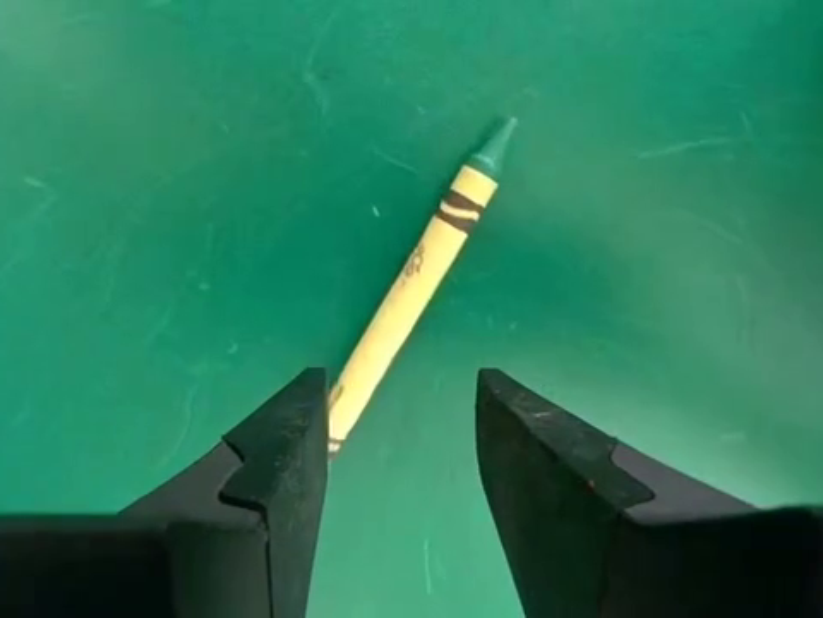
how far left right up down to get on the yellow crayon near (472, 191)
(in centimeters) Return JSON. Use signs: + is right and up.
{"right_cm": 1.4, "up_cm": 3.6}
Tell me the along-axis distance from the gripper's tips to the yellow crayon near (472, 191). (in centimeters) Return JSON.
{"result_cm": 2.6}
